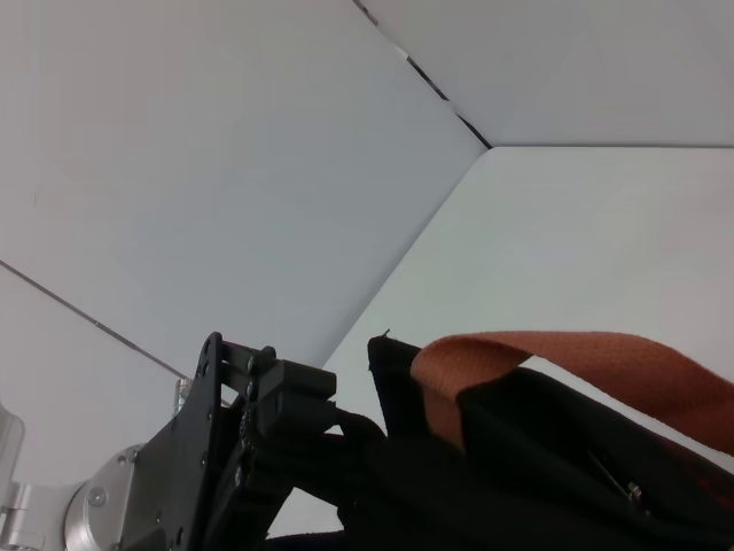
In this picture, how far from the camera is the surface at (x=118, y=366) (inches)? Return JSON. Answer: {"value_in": 26}
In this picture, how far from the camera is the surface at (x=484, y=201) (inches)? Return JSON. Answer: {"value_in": 28}
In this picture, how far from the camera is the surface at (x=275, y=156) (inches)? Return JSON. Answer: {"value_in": 27}
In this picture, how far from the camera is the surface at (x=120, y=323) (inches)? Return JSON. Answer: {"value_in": 26}
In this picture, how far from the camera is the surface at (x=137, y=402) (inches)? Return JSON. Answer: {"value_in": 27}
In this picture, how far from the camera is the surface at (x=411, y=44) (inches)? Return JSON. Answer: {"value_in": 28}
